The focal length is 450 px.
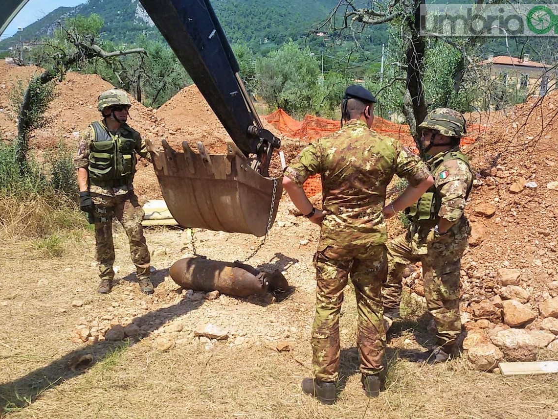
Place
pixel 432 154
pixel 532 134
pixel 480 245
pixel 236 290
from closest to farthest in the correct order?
pixel 432 154
pixel 236 290
pixel 480 245
pixel 532 134

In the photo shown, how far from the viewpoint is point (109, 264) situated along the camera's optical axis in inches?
199

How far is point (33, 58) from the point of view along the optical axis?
25.6 ft

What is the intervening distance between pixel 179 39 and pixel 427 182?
2097 mm

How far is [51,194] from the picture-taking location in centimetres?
701

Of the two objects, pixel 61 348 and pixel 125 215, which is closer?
pixel 61 348

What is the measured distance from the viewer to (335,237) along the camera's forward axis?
300 centimetres

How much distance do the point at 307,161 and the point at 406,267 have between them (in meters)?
1.55

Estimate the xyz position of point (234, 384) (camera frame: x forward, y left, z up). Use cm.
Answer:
(334, 33, -128)

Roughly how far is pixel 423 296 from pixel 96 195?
3.69 meters

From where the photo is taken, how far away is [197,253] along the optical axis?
6.12 m

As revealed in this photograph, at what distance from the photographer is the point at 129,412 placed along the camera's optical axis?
302 cm

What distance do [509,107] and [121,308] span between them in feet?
15.3

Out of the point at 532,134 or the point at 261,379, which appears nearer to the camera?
the point at 261,379

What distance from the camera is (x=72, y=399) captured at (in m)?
3.15

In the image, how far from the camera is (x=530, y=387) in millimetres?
3235

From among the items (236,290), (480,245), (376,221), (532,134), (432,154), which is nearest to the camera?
(376,221)

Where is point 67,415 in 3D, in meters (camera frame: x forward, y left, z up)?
(2.98, 1.38, -1.35)

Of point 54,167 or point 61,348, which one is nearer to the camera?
point 61,348

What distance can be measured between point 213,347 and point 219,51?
2479 millimetres

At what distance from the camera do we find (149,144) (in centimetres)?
453

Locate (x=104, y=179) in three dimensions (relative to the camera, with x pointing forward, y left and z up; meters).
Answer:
(4.85, 1.85, 0.31)

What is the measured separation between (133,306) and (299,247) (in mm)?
2487
